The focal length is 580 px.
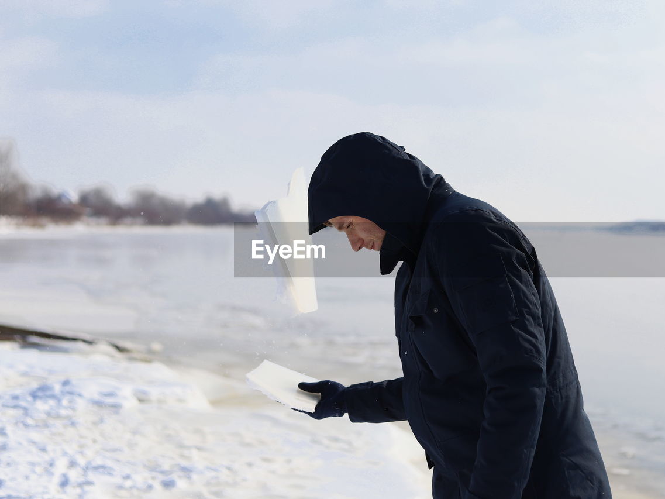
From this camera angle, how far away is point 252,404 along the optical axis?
5.36 m

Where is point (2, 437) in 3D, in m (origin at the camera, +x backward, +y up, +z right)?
(-3.78, -1.20, -2.10)

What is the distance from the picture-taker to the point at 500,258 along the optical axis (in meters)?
1.12

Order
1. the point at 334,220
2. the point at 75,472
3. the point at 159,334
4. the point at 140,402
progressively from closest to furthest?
the point at 334,220
the point at 75,472
the point at 140,402
the point at 159,334

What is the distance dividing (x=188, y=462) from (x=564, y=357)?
292 cm

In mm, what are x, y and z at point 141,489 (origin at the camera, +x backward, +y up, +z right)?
(-3211, -1310, -1038)

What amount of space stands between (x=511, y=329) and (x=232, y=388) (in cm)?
533

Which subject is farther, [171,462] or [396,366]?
[396,366]

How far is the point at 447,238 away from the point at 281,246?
914 millimetres

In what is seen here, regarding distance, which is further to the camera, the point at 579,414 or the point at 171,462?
the point at 171,462

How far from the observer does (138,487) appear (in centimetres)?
323

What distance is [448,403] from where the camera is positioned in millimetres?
1270

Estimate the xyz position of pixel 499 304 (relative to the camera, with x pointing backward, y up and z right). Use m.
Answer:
(-1.10, -0.10, 0.32)

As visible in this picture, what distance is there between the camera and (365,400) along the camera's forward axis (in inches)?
68.5

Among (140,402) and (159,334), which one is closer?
(140,402)

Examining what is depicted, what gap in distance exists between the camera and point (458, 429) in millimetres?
1272

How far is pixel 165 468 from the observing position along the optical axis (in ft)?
11.5

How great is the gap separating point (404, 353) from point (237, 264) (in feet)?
59.5

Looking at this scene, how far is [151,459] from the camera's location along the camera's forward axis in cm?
361

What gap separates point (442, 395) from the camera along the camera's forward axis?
50.5 inches

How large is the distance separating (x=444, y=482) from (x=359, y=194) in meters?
0.73

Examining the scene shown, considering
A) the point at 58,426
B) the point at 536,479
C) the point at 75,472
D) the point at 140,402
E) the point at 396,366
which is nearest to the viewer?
the point at 536,479

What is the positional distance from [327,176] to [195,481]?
2.59 metres
